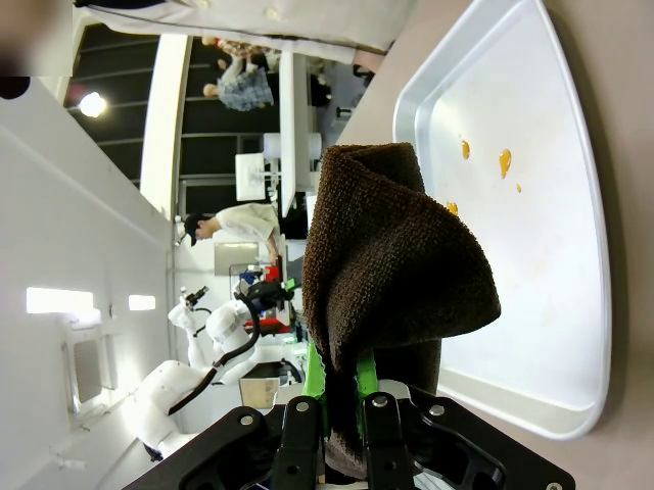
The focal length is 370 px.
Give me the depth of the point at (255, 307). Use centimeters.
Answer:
115.6 cm
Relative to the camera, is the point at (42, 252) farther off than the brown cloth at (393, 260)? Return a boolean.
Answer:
True
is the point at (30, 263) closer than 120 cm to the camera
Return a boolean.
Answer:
False
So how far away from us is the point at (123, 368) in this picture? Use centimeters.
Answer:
324.9 cm
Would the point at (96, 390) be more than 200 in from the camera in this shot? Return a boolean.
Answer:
False
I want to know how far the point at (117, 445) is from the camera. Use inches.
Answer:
106.5 in
